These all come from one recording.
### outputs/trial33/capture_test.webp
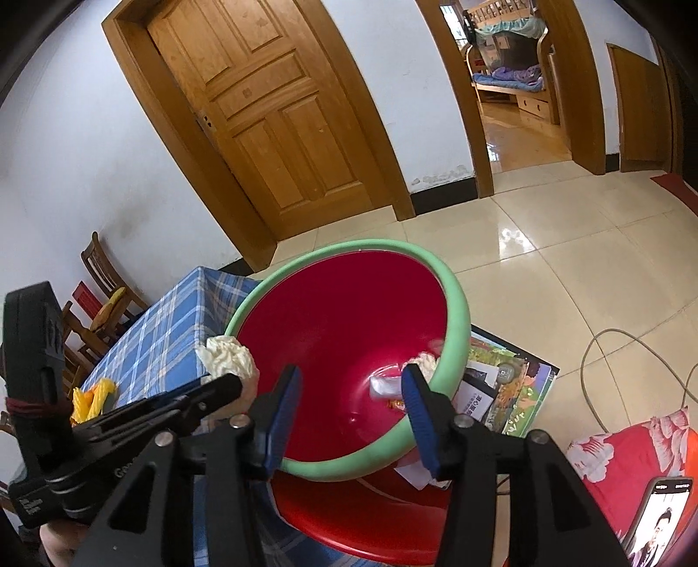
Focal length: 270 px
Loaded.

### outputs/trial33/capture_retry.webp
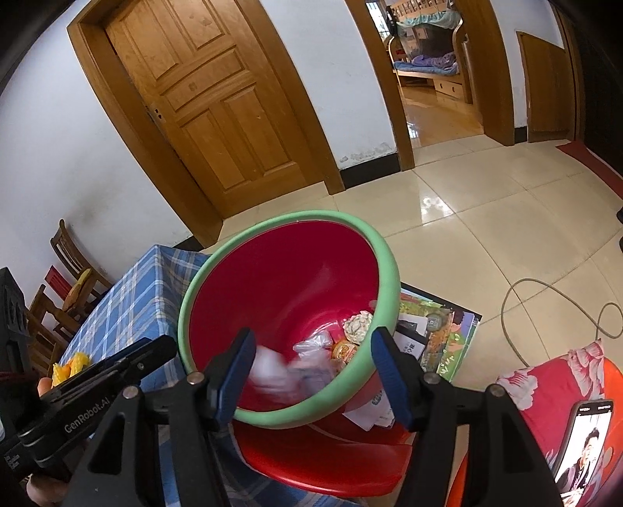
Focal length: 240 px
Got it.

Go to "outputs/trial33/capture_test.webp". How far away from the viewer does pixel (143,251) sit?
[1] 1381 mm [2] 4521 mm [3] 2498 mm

[1]

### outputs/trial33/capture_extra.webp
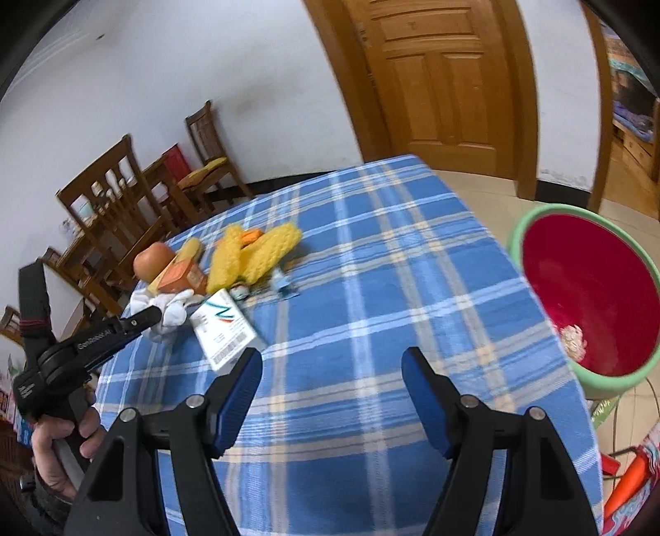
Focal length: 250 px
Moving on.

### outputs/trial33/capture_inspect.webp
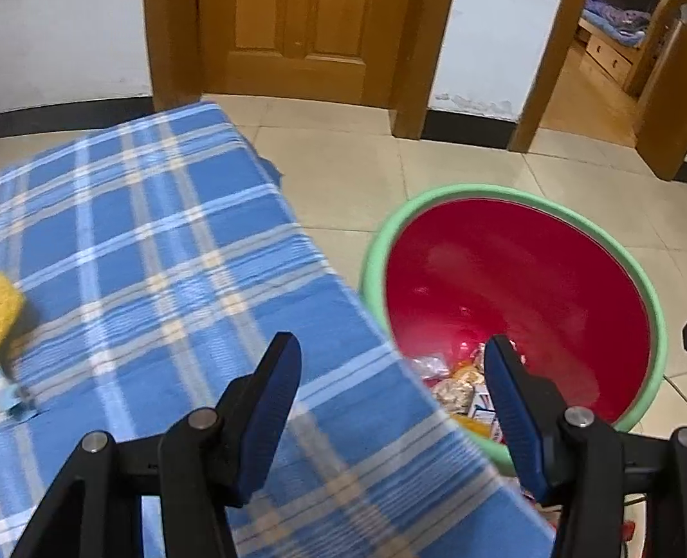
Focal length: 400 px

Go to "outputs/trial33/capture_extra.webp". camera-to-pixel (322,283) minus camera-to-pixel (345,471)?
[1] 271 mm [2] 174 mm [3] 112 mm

[3]

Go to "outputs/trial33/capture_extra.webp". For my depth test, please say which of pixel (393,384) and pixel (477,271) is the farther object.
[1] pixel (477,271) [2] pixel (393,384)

[1]

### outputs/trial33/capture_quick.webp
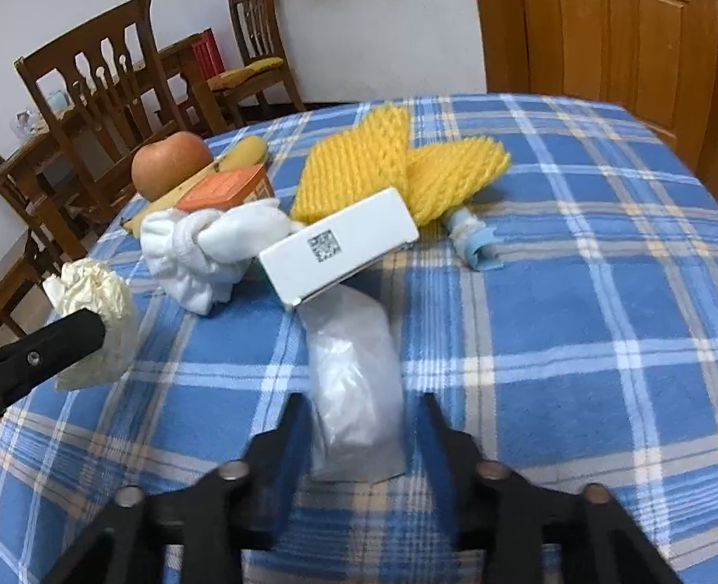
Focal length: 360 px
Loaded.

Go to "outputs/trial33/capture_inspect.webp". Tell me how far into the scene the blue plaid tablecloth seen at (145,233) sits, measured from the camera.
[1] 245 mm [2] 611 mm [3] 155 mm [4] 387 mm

[1]

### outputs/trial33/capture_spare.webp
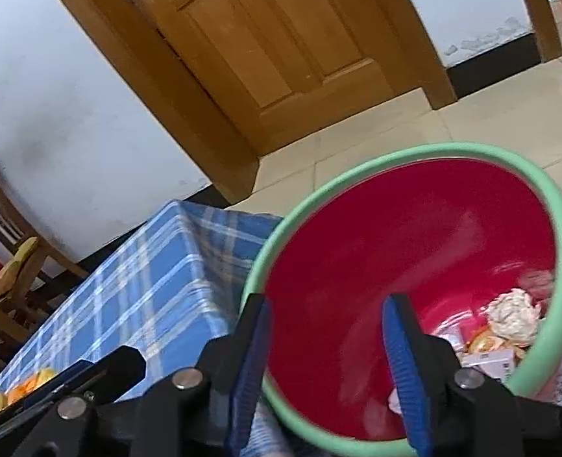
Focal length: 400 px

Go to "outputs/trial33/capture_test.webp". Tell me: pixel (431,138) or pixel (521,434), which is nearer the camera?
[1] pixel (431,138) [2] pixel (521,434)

[2]

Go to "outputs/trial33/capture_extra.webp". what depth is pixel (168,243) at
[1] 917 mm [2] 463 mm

[2]

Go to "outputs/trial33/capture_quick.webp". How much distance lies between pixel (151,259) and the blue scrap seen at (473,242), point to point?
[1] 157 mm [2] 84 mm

[1]

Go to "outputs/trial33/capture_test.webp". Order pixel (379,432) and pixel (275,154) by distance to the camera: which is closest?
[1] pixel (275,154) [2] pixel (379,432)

[2]

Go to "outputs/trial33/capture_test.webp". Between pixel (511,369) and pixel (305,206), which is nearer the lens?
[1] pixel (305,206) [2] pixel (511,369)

[2]

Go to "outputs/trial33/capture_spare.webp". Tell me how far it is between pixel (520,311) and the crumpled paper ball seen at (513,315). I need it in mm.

9 mm.

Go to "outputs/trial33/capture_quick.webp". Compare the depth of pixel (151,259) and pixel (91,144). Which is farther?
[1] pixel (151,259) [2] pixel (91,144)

[2]

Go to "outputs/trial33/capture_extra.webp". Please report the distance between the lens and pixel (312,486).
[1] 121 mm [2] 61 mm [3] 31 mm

[1]

